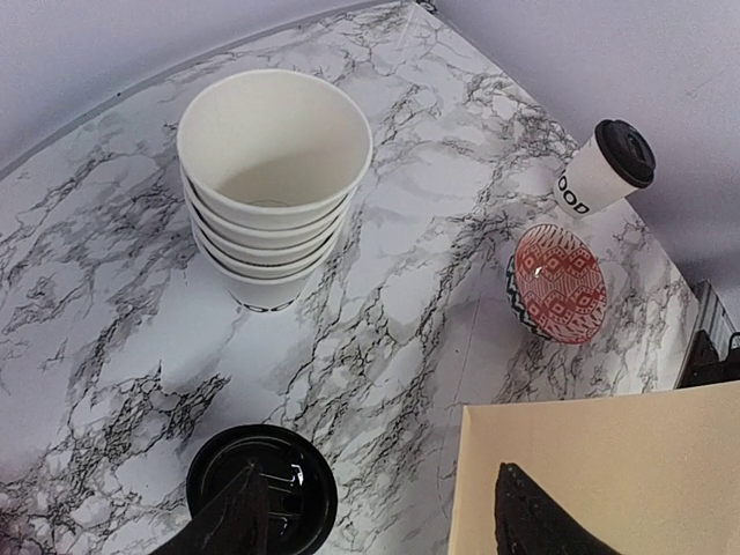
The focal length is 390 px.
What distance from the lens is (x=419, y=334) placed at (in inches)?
13.30

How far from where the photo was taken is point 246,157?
20.1cm

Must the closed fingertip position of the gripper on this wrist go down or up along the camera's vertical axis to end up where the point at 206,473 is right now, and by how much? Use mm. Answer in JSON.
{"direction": "down", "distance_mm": 51}

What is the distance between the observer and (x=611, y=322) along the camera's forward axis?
0.41m

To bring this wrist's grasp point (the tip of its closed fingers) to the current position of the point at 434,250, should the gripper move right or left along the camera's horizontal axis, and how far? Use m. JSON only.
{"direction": "right", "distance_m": 0.053}

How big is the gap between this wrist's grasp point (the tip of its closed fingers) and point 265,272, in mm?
130

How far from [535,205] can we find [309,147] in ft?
1.07

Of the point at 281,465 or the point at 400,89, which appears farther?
the point at 400,89

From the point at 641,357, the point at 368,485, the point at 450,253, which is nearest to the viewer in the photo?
the point at 368,485

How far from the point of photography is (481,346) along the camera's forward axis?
350mm

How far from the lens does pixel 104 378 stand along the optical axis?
0.25 meters

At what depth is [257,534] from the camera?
0.271 ft

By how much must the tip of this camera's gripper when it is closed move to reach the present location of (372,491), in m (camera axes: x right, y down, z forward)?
(-0.005, 0.111, 0.188)

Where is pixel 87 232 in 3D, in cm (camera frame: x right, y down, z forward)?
(-26.2, -4.7, 28.3)

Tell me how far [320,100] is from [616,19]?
0.52 m

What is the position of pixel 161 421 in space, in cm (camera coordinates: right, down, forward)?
(-16.6, 10.4, 25.6)

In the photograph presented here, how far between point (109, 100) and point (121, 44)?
0.213 feet

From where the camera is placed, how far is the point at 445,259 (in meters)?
0.37

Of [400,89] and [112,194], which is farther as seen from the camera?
[400,89]

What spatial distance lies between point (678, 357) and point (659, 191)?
271 millimetres

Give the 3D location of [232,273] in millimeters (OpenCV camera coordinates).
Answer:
(-77, -6, 200)

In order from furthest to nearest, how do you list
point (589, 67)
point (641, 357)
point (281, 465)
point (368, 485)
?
point (589, 67) > point (641, 357) > point (368, 485) > point (281, 465)

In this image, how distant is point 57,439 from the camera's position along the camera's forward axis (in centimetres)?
22.2

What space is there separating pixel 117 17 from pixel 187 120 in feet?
0.96

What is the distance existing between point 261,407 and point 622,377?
39.1cm

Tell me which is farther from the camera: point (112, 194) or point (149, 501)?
point (112, 194)

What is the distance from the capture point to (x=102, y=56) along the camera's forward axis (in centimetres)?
29.1
